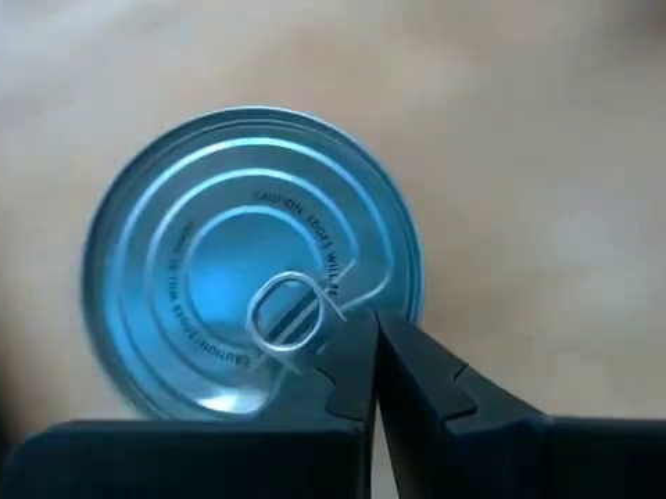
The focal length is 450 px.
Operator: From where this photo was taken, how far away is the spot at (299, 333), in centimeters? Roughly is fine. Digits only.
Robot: 12
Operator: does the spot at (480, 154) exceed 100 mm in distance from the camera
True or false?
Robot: True.
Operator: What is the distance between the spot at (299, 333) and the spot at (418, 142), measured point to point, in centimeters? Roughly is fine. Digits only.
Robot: 6
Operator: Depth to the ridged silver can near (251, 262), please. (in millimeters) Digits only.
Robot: 117
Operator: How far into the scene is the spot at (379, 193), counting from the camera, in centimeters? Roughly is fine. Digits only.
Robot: 11
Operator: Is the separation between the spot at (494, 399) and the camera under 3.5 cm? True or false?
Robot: False.
